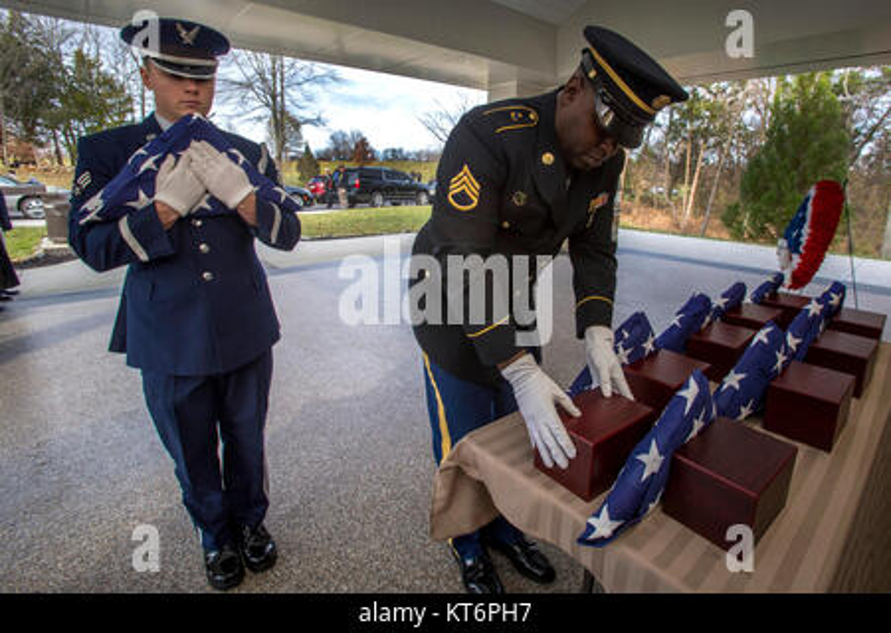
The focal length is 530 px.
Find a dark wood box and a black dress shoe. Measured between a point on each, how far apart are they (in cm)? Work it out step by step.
Dark wood box: pixel (729, 481), depth: about 89.5 cm
Black dress shoe: pixel (525, 558), depth: about 161.3 cm
Difference across the image: about 51.3 cm
Depth difference = 161.3 - 89.5 = 71.8 cm
Distance = sqrt(difference across the image^2 + depth difference^2) = sqrt(51.3^2 + 71.8^2) = 88.2 cm
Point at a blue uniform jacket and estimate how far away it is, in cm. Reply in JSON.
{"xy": [181, 268], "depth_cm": 135.8}
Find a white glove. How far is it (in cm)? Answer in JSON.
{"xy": [541, 410], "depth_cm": 108.1}
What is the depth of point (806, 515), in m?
0.969
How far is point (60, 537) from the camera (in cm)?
174.5
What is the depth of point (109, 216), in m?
1.259
